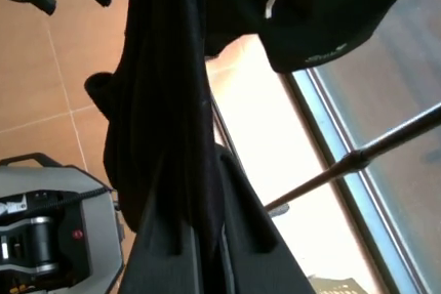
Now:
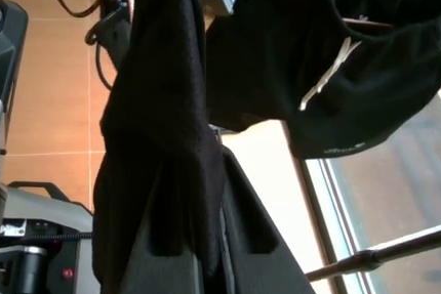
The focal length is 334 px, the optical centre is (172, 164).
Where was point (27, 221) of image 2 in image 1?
[26, 195]
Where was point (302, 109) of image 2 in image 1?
[268, 16]
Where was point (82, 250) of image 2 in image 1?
[85, 209]
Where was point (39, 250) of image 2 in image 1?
[45, 219]
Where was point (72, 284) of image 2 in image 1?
[84, 243]
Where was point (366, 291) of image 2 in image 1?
[368, 185]
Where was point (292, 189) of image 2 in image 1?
[281, 102]
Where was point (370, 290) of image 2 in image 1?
[372, 183]
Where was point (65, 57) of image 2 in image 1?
[17, 17]
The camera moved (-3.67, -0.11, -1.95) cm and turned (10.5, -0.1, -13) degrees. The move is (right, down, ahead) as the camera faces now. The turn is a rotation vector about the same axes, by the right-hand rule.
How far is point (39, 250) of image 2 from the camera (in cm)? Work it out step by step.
Same point in image 1: (45, 219)
Lens distortion: small
Corrected for the turn = (45, 219) rotated by (-10.5, 0.1, 13) degrees = (24, 252)
Shift in x = 24 - 39 = -15 px
Pixels from centre = 24 - 172 = -148 px
Depth = (focal length × move right - pixels from centre × move ahead) / shift = (334 × (-3.67) - (-148) × (-1.95)) / (-15) = (-1225.78 - 288.6) / (-15) = -1514.38 / (-15) = 101.0 cm
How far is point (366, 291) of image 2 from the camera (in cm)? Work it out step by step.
Same point in image 1: (368, 185)
Lens distortion: small
Corrected for the turn = (368, 185) rotated by (-10.5, 0.1, 13) degrees = (360, 294)
Shift in x = 360 - 366 = -6 px, too small to triangulate
Depth by eye ≈ 125.3 cm
